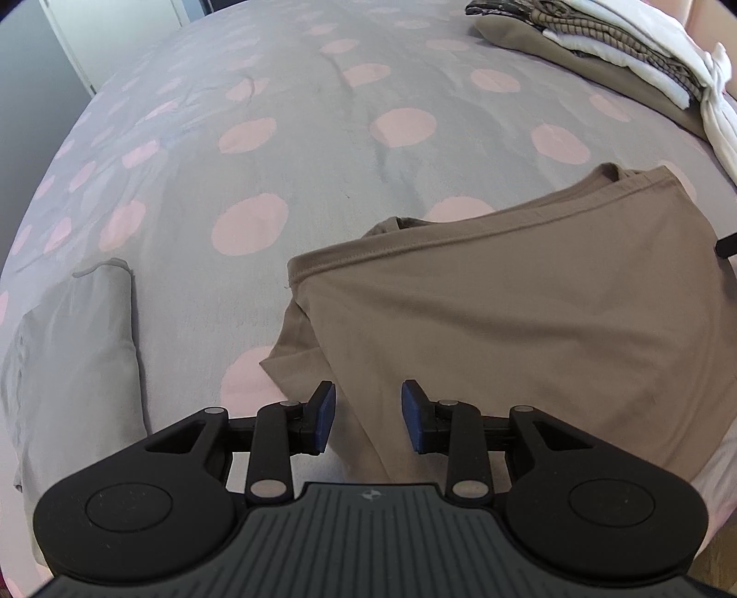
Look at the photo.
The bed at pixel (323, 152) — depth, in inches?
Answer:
12.6 inches
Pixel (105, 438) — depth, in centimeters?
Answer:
18.9 centimeters
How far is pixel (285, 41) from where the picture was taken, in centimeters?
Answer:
51.3 centimeters
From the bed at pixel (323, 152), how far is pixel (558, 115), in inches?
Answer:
11.6 inches
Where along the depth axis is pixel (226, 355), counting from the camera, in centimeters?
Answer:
23.6 centimeters
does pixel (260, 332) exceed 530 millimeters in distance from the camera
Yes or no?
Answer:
no
